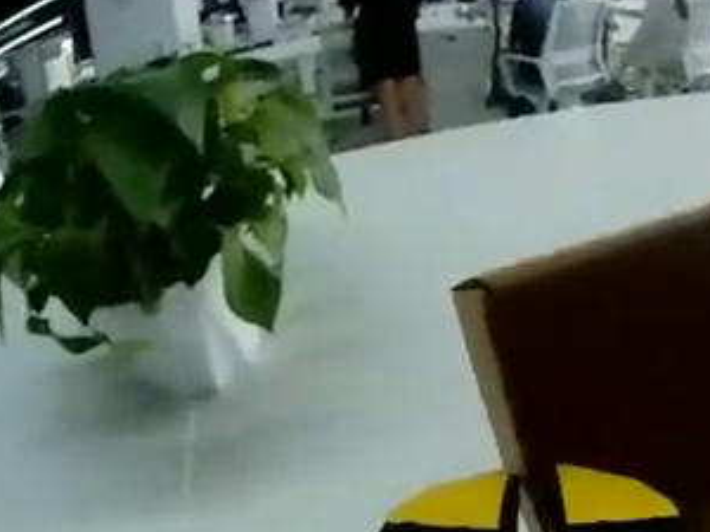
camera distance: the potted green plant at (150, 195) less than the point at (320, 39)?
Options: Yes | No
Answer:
Yes
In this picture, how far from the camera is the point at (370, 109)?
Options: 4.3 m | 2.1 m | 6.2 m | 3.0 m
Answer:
3.0 m
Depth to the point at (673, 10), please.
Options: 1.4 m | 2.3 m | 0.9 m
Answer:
2.3 m
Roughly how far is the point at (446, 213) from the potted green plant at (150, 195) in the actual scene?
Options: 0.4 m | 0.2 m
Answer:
0.4 m
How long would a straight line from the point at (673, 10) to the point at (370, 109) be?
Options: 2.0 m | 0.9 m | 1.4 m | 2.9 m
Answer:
2.0 m
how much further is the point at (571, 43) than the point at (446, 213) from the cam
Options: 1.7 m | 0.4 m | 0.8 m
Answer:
1.7 m
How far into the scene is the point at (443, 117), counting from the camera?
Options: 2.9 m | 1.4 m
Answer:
2.9 m
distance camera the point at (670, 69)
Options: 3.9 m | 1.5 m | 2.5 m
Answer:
2.5 m
